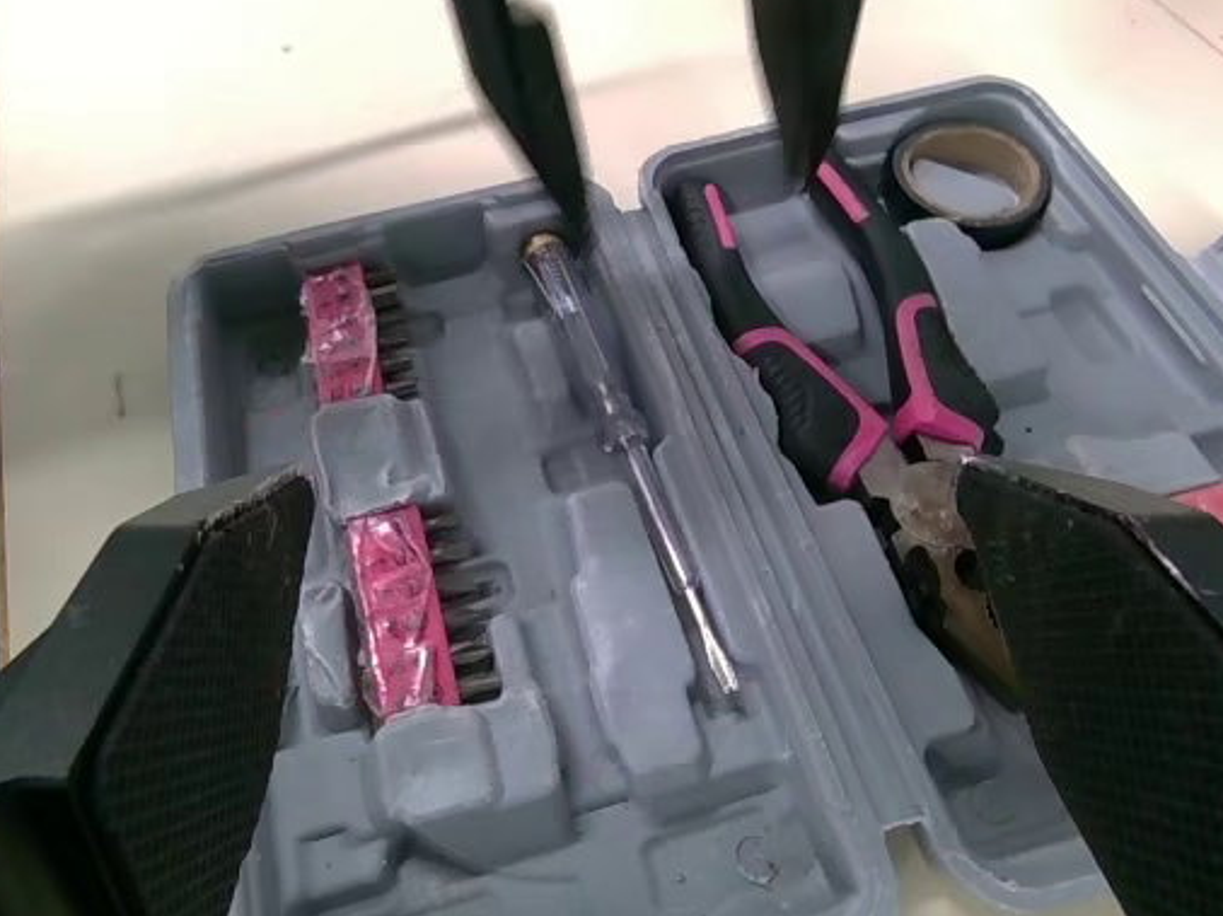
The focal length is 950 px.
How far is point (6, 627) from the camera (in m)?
0.23
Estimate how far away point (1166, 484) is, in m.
0.20
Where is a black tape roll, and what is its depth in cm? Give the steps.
Location: (963, 143)
Opposite edges: (887, 155), (1047, 204)
Span in the image = √((1047 − 887)² + (204 − 155)²) = 167 px
Actual span ≈ 4.4 cm
Distance = focal length × actual span ÷ span in the image = 950 × 4.4 ÷ 167 = 25.0 cm
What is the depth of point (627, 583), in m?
0.20
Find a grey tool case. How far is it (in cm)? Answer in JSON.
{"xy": [595, 827], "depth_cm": 17.7}
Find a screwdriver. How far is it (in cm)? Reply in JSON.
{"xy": [547, 259], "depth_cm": 25.3}
